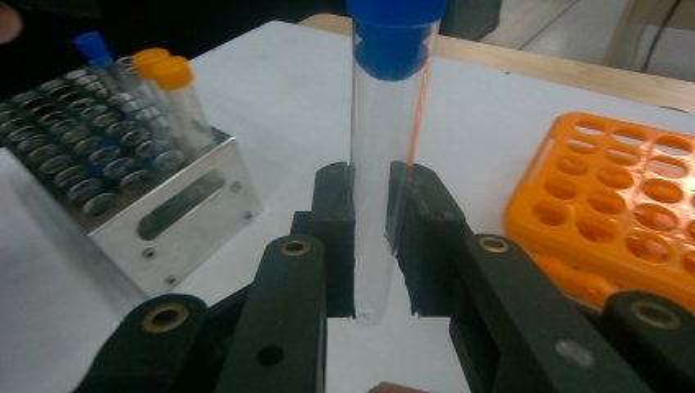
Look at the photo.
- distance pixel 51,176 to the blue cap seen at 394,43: 26.4 cm.
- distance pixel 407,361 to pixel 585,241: 11.1 cm.
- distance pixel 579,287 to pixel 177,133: 25.7 cm.
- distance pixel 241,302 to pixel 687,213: 22.5 cm.
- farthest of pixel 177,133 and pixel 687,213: Pixel 177,133.
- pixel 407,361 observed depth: 19.3 cm.
